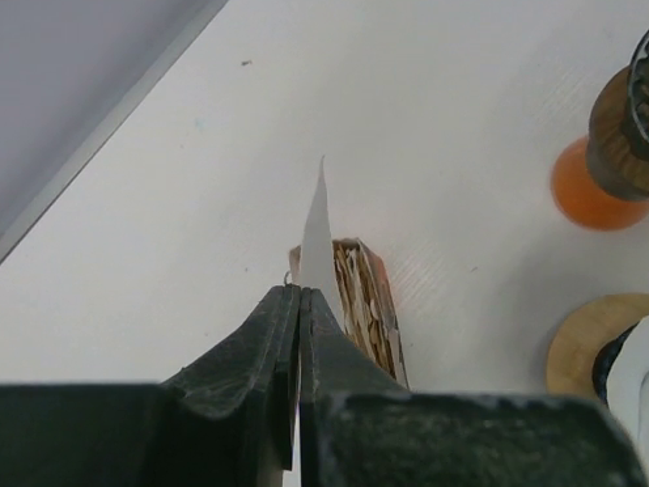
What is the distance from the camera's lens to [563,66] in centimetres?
49.3

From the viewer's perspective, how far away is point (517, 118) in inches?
19.40

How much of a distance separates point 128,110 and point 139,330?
0.249 m

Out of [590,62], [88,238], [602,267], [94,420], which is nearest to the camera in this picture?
[94,420]

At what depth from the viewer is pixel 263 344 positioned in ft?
0.316

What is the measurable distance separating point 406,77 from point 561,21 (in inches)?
6.31

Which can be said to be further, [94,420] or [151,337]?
[151,337]

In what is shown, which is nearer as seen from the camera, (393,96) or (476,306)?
(476,306)

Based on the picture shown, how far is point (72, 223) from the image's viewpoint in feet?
1.855

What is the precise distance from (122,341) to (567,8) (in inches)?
22.11

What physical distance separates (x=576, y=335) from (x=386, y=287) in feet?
0.523

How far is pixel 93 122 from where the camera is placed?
1.915ft

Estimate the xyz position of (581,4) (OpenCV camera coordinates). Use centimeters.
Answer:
(25.4, -23.6, 50.0)

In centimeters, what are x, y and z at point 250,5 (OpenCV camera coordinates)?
(-8.4, -26.8, 57.0)

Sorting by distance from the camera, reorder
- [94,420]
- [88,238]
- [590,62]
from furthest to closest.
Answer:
[88,238]
[590,62]
[94,420]

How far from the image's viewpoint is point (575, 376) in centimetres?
36.1

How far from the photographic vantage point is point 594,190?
0.415 m

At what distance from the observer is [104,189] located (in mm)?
565

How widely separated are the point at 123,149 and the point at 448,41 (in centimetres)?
36.9

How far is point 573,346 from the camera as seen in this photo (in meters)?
0.365

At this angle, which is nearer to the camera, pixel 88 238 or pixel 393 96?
pixel 393 96

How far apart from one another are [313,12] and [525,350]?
0.407 m

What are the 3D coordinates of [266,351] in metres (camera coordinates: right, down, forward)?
(-0.011, 0.020, 0.093)
